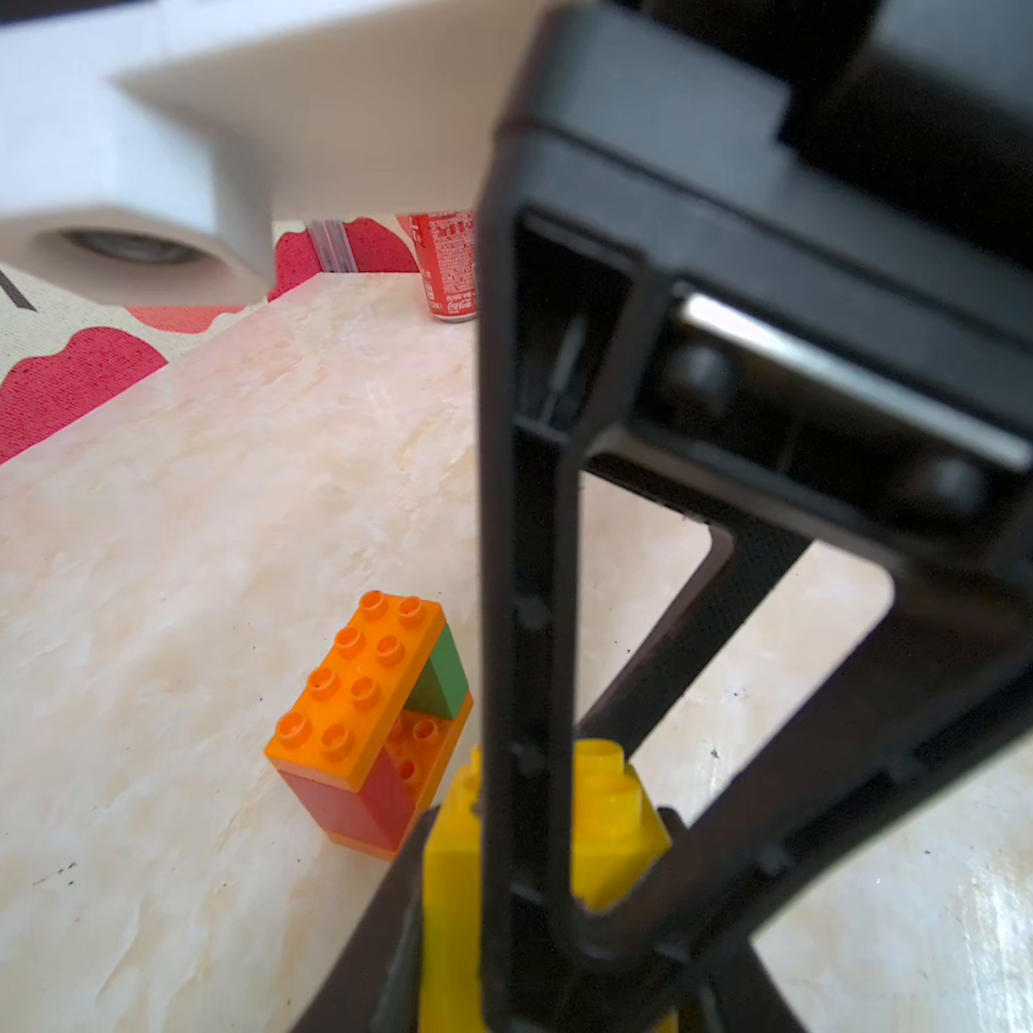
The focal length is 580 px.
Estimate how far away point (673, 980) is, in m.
0.062
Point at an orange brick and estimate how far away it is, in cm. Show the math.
Location: (324, 747)
Opposite edges: (309, 778), (401, 598)
Size in the image = √((401 − 309)² + (778 − 598)²) = 202 px
Physical size ≈ 6.4 cm
Distance = focal length × physical size ÷ size in the image = 580 × 6.4 ÷ 202 = 18.4 cm
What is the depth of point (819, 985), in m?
0.164
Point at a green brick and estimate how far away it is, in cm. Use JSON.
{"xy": [439, 690], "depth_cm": 21.8}
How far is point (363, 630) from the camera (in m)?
0.210
